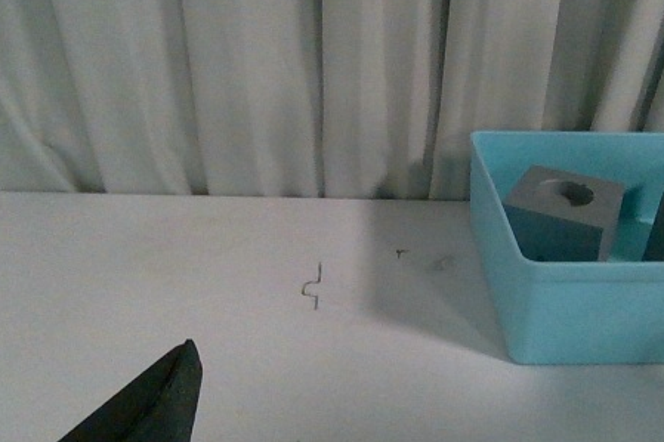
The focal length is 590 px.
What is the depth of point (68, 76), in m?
0.596
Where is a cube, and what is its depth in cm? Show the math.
Position in the image: (561, 213)
Opposite edges: (505, 206), (615, 228)
Span in pixels = sqrt((615 - 505)**2 + (228 - 206)**2) = 112 px
Real span ~ 9.1 cm
Depth = focal length * real span / span in pixels = 590 * 9.1 / 112 = 47.9 cm
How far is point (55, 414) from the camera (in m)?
0.414
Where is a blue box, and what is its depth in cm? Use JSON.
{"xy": [623, 309], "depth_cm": 42.2}
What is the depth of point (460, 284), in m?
0.547
